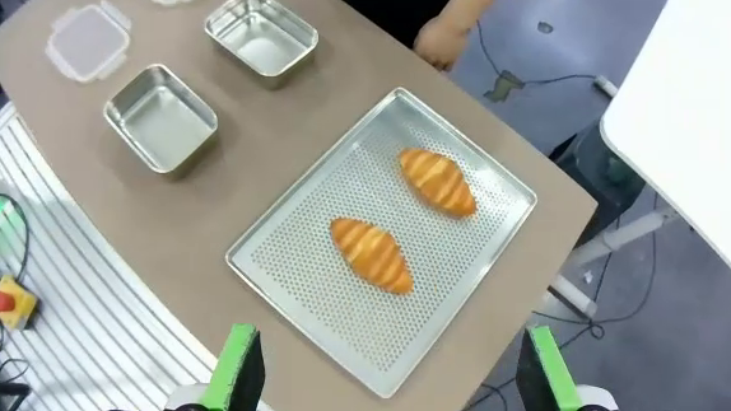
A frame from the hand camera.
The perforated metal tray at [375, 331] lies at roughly 63.5 cm from the camera.
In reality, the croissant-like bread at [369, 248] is 7.1 cm wide.
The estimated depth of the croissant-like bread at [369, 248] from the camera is 62.8 cm.
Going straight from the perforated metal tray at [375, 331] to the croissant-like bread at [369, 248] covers 12.0 cm.
